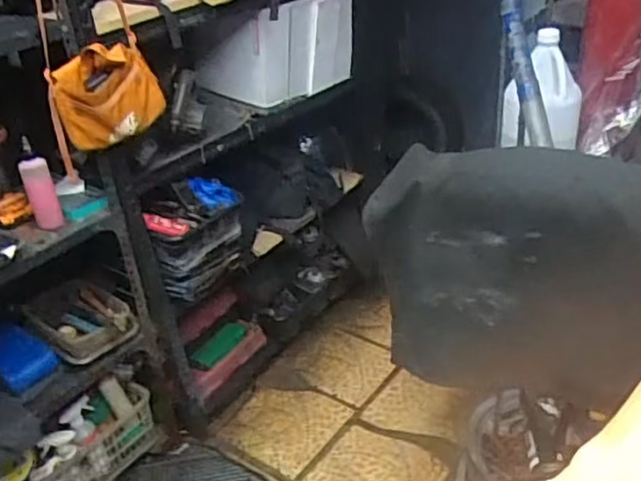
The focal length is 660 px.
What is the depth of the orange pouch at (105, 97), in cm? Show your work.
Endpoints: (59, 118), (155, 76)
True size ≈ 20.3 cm
Apparent size = √((155 − 59)² + (118 − 76)²) = 105 px
Depth = focal length × true size / apparent size = 660 × 20.3 / 105 = 127.6 cm
